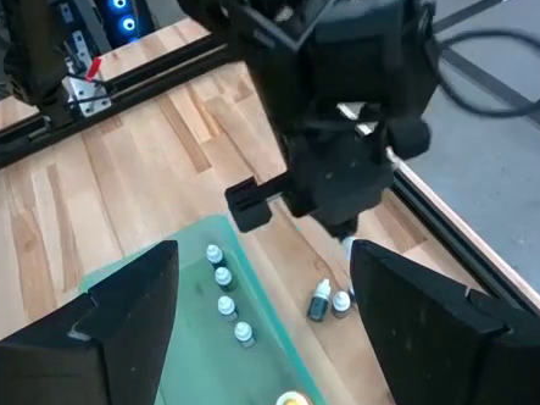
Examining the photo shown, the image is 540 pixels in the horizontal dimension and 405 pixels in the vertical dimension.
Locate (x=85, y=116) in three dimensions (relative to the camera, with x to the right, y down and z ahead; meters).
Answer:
(-0.314, -0.147, 0.647)

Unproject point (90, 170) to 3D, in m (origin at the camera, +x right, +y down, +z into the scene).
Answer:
(-0.286, -0.051, 0.608)

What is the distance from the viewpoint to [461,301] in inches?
2.98

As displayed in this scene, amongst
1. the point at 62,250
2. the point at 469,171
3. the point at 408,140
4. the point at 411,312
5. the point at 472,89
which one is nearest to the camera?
the point at 411,312

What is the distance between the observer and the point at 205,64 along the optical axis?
2.307 ft

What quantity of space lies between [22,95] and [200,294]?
40.7 cm

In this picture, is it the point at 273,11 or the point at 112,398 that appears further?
the point at 273,11

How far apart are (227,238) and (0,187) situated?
40.8 cm

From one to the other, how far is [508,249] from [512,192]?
23.8cm

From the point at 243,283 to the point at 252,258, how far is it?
0.115 ft

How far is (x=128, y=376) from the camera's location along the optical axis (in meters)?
0.07

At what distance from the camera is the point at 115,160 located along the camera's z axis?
0.61 m

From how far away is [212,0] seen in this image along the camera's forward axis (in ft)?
0.81

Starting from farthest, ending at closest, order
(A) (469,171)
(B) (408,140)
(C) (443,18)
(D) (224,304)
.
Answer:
(C) (443,18) → (A) (469,171) → (D) (224,304) → (B) (408,140)

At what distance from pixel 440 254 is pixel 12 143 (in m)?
0.67

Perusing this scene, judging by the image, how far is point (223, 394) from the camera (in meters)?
0.42

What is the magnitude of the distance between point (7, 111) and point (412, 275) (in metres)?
0.84

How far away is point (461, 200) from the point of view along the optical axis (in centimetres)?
149.8

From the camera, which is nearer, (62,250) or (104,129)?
(62,250)

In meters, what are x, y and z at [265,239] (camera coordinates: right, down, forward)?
(-0.007, 0.047, 0.511)

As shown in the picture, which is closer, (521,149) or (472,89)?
(521,149)

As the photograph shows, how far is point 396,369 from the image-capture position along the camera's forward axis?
0.09m

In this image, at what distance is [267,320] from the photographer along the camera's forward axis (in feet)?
1.49
